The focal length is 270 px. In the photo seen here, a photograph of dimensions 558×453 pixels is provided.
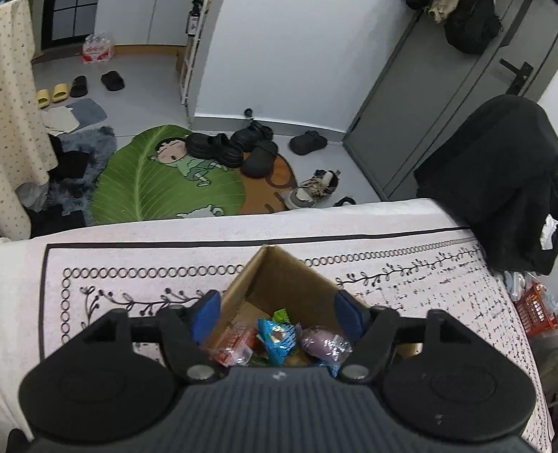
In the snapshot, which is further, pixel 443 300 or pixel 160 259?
pixel 443 300

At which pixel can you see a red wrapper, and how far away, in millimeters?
(235, 348), 182 millimeters

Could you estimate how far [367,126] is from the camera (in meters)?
1.33

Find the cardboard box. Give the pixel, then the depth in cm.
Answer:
[281,275], 20.8 cm

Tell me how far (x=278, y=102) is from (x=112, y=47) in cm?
144.2

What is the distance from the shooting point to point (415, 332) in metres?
0.09

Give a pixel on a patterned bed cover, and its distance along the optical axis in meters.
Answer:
[139, 265], 0.233 meters

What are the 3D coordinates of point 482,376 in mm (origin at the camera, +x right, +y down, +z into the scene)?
(54, 39, 45)

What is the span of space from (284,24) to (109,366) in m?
1.17

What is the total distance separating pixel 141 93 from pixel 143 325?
59.77 inches

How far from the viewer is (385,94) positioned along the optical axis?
3.883 feet

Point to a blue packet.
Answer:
(277,336)

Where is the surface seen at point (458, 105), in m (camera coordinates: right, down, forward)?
(0.756, -0.515, 0.836)

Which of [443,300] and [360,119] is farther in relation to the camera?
[360,119]

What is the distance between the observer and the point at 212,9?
78.4 centimetres

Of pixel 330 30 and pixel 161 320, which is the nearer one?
pixel 161 320

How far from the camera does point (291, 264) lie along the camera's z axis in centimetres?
19.5

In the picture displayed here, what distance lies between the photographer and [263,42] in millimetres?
892

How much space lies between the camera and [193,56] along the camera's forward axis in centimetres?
103.2

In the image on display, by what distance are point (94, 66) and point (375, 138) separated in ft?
6.28

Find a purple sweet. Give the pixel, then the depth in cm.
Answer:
(325, 345), 20.3 cm

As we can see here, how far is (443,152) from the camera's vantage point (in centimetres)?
59.4
